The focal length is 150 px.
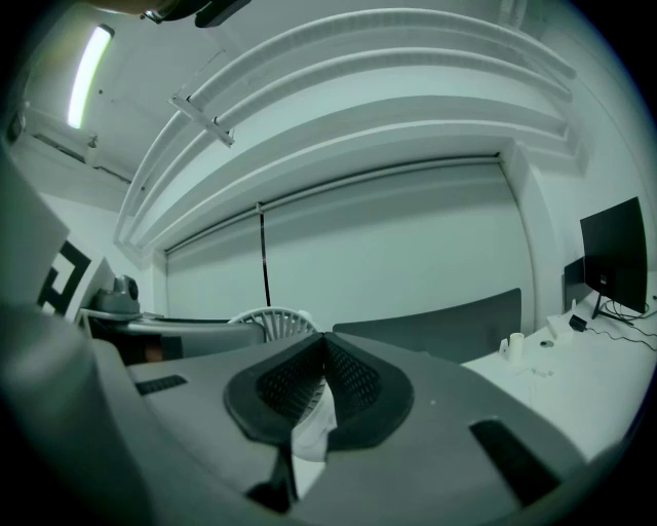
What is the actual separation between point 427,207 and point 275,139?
0.947 meters

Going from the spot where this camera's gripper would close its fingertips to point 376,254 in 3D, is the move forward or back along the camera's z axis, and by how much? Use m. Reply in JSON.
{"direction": "forward", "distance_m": 0.699}

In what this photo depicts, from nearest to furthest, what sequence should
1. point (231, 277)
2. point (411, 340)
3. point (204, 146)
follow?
point (411, 340) → point (204, 146) → point (231, 277)

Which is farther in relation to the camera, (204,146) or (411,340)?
(204,146)

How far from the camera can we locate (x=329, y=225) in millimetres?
899

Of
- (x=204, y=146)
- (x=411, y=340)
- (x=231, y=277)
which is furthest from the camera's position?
(x=231, y=277)

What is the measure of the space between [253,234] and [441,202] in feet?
4.064

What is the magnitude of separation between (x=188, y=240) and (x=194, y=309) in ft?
2.328

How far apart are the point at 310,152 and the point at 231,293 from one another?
111.2 centimetres

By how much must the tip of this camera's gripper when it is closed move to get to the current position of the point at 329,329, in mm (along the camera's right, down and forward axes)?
(5, 342, 721)

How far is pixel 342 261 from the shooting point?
85.3 centimetres

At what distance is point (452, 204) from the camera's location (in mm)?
711

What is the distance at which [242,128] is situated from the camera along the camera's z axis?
2.738 ft

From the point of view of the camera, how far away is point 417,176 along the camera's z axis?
784 mm

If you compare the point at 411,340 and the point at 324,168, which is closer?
the point at 411,340

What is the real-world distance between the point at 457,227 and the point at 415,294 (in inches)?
17.14

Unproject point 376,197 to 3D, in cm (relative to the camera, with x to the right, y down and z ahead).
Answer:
(26.9, -35.3, 83.9)

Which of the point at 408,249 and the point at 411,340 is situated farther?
the point at 408,249

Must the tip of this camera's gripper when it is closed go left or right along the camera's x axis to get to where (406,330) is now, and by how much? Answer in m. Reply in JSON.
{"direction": "right", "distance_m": 0.278}

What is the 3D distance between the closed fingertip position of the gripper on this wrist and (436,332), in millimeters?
567

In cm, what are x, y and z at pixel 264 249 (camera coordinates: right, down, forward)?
(-44.5, -6.8, 101.4)

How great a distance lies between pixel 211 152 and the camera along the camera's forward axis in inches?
35.87

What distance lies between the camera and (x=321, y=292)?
865mm

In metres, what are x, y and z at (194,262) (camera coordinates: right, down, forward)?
(-1.334, 0.034, 1.251)

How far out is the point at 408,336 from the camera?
486mm

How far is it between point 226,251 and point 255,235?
32.4 centimetres

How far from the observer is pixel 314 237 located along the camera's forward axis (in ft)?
3.005
